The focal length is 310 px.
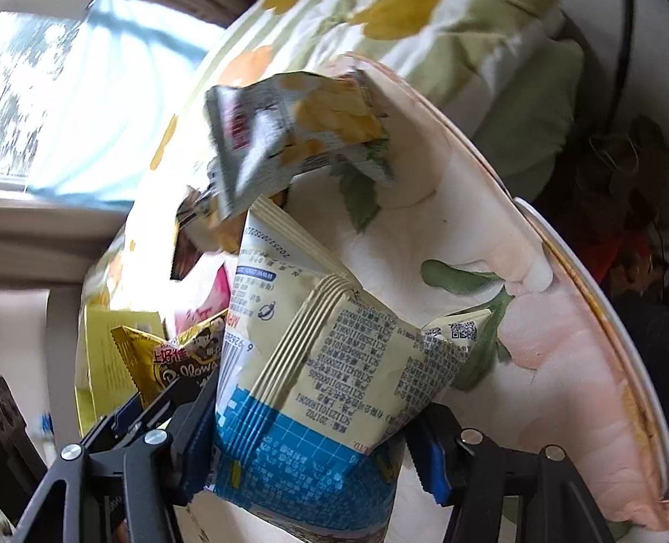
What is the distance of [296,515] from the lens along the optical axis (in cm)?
7.0

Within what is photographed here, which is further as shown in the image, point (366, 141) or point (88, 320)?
point (88, 320)

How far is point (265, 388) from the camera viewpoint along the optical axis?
7.6cm

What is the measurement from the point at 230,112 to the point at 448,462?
0.657 ft

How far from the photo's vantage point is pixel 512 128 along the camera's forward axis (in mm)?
349

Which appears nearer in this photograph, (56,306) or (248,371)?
(248,371)

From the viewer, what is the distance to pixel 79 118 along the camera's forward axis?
90.2 centimetres

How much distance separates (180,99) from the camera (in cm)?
90.5

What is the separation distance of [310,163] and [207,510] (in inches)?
16.49

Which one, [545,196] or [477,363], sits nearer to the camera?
[477,363]

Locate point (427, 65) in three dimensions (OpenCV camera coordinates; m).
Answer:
(0.124, -0.267, 0.318)

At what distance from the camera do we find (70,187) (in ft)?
3.590

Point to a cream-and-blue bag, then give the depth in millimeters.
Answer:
(334,382), 76 millimeters

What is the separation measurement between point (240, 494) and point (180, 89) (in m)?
1.535

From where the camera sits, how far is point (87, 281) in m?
1.255

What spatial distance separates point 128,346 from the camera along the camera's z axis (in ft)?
0.513

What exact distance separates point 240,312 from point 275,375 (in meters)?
0.022

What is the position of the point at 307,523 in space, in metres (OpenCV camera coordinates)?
(-0.007, 0.077, 0.070)
